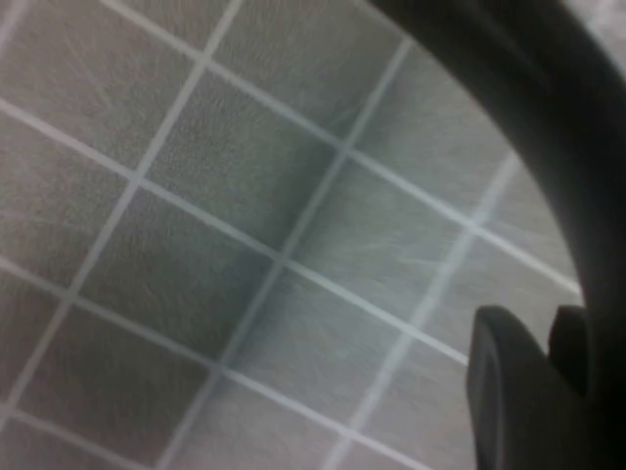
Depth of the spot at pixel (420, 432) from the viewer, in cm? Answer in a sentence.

The spot at pixel (420, 432) is at a depth of 18.7 cm.

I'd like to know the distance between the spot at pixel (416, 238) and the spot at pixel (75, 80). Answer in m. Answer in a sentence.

The Euclidean distance from the spot at pixel (416, 238) to the spot at pixel (75, 80) measures 0.105 m.

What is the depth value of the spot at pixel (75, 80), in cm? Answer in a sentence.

The range from the camera to the spot at pixel (75, 80) is 15.9 cm.

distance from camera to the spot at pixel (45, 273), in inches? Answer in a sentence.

The spot at pixel (45, 273) is at a depth of 6.5 in.

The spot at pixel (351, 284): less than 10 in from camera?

Yes.

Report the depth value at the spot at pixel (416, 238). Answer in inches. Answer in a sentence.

The camera is separated from the spot at pixel (416, 238) by 7.0 in.

